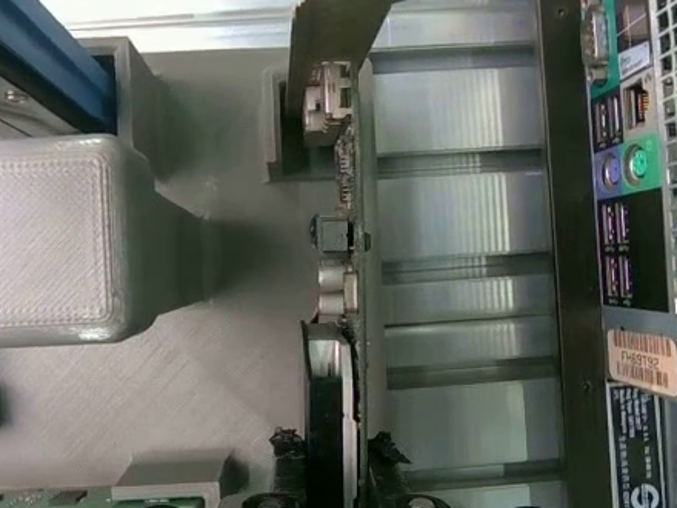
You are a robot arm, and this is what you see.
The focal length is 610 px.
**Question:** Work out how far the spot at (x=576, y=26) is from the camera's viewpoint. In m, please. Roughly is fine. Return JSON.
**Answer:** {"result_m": 0.22}

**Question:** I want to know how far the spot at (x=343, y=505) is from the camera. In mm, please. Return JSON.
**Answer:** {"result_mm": 136}

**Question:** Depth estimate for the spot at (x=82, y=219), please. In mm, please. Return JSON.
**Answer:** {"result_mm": 80}

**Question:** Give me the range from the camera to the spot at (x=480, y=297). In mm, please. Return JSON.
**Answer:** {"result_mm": 234}

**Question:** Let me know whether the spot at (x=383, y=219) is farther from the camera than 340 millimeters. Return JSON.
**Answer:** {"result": false}

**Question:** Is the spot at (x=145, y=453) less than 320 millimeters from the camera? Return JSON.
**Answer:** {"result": true}

